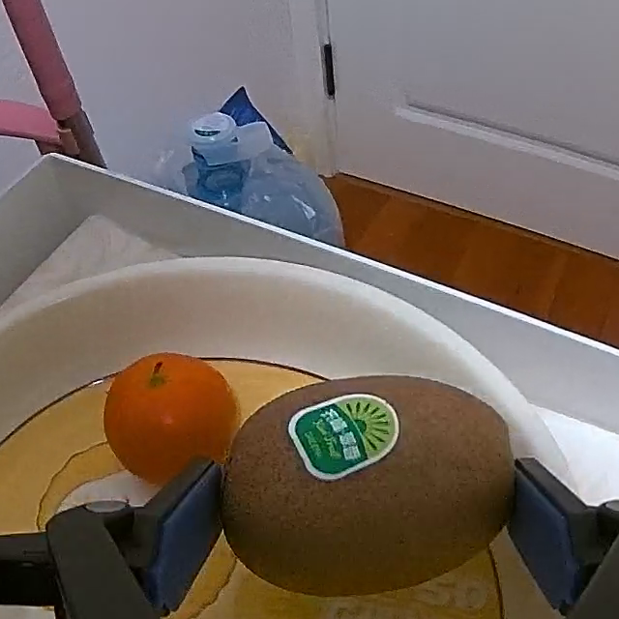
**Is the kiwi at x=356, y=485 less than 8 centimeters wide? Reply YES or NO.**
YES

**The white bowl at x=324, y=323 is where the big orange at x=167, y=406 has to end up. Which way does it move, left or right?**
Right

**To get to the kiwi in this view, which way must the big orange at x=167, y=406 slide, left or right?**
Right

